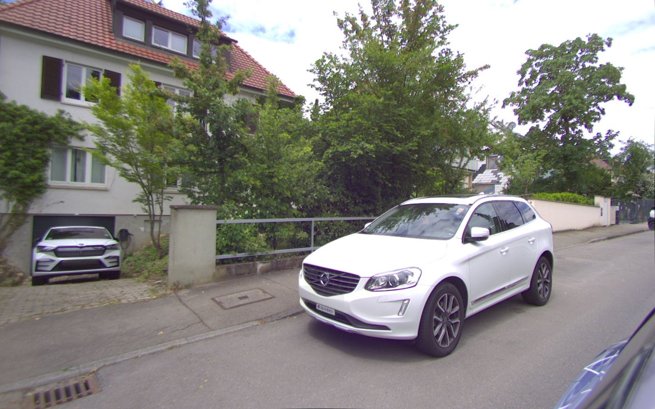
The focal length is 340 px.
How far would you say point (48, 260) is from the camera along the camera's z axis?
802 centimetres

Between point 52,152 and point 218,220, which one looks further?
point 52,152

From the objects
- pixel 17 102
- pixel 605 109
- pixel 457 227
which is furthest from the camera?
pixel 605 109

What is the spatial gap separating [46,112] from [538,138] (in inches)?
1085

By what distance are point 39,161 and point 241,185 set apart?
947 cm

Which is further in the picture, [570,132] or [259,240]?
[570,132]

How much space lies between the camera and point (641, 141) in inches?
1418

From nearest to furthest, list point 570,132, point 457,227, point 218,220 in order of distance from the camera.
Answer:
point 457,227
point 218,220
point 570,132

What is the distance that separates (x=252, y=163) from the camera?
733 cm

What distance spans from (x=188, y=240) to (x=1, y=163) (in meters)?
10.4

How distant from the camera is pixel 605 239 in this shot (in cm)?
1493

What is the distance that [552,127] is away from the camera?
930 inches

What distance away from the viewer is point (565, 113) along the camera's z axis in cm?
2296

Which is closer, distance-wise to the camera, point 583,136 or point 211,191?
point 211,191

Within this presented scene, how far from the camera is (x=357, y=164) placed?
892 cm

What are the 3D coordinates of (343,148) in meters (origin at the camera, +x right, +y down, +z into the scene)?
(0.48, -1.16, 7.79)

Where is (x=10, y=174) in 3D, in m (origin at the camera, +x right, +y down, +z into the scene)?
(-10.44, -0.85, 11.29)

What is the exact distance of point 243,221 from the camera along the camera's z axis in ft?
21.6

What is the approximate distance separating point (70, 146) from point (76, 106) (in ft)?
4.78

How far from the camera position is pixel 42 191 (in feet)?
39.3

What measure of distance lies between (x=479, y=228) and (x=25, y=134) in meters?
14.5

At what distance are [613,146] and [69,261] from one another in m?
26.6

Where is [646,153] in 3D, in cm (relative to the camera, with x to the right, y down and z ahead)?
(3396, -470, 3550)
